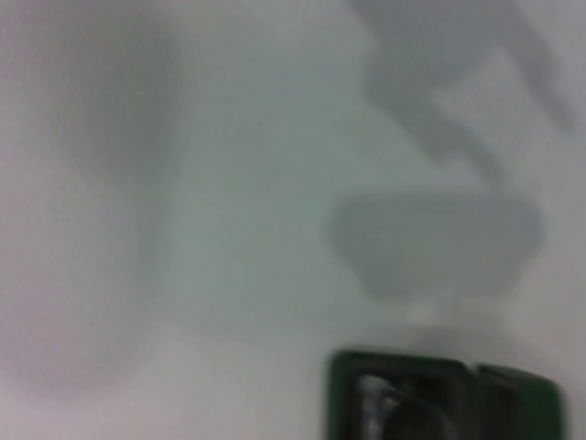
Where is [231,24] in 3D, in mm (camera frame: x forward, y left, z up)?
(254, 31, 90)

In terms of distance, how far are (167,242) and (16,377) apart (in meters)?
0.079

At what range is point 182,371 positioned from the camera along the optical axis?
240 mm

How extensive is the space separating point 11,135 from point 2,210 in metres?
0.032

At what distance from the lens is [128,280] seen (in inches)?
9.31

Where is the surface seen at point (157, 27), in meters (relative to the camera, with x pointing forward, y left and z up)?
(0.251, 0.063, 0.087)

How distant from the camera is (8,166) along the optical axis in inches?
9.17

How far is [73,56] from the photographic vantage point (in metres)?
0.243

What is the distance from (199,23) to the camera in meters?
0.253

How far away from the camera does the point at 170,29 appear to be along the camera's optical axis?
0.251 metres

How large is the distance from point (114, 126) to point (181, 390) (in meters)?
0.117

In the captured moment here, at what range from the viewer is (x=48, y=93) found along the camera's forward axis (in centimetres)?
24.0

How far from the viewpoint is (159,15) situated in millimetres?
252

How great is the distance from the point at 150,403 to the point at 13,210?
0.099 meters
